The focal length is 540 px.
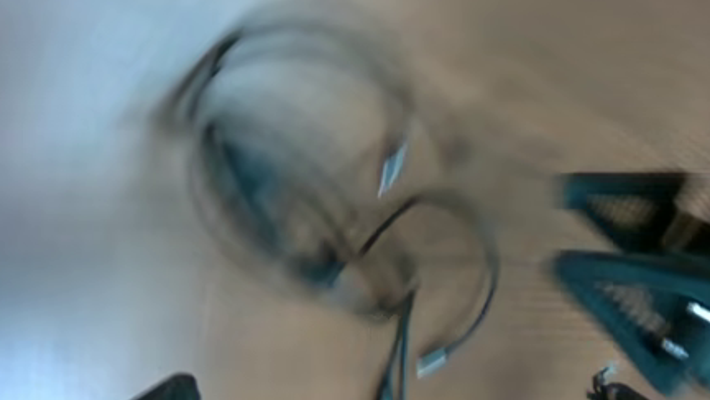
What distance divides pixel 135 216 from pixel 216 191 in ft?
0.153

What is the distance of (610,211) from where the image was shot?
1.036 feet

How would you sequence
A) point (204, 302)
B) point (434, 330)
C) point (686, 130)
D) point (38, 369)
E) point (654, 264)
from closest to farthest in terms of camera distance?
point (654, 264)
point (38, 369)
point (204, 302)
point (434, 330)
point (686, 130)

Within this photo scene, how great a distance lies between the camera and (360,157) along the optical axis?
14.96 inches

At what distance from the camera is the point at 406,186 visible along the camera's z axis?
40.6cm

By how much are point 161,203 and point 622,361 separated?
0.581 meters

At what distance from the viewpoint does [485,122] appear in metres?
0.433

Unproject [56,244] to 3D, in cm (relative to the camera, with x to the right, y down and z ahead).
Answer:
(-15.7, 2.4, 29.6)

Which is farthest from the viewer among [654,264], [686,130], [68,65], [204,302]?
[686,130]

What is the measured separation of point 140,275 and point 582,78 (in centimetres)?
40.5

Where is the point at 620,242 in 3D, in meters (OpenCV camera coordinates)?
(0.166, 0.027, 0.318)

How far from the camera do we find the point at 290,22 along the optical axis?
334 mm

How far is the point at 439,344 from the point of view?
460mm

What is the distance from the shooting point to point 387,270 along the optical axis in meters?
0.413

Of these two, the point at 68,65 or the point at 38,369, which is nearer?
the point at 68,65

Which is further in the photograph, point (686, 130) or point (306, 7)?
point (686, 130)

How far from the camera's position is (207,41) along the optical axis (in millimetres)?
313

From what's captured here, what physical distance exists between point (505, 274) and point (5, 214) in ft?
1.242

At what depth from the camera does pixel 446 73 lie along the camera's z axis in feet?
1.319

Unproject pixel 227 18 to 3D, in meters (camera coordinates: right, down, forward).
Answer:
(-0.072, -0.103, 0.315)

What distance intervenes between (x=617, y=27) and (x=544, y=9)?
107 mm

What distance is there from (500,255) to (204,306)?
0.864 feet

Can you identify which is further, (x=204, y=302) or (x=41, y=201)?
(x=204, y=302)
